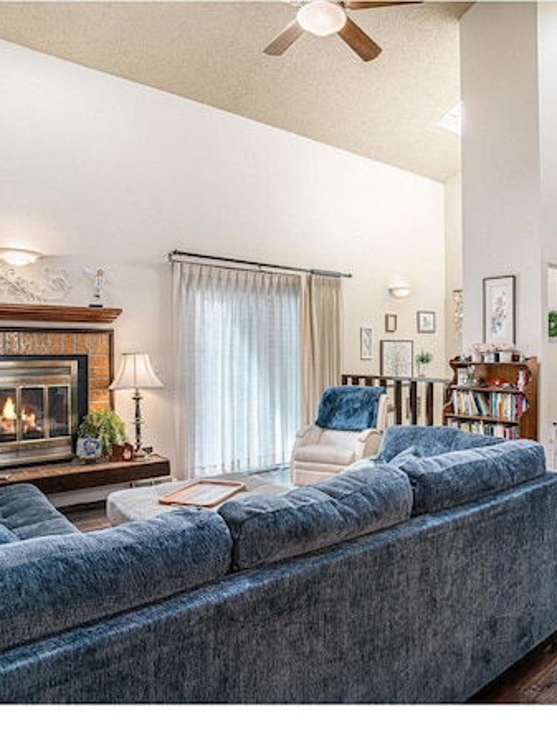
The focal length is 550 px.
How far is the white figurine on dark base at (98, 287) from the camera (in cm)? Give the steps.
Endpoints: (96, 267), (96, 307)
Real span ≈ 35.0 cm
Span in pixels = 307 − 267 = 40 px
Distance from the camera = focal length × real span / span in pixels = 550 × 35.0 / 40 = 481.2 cm
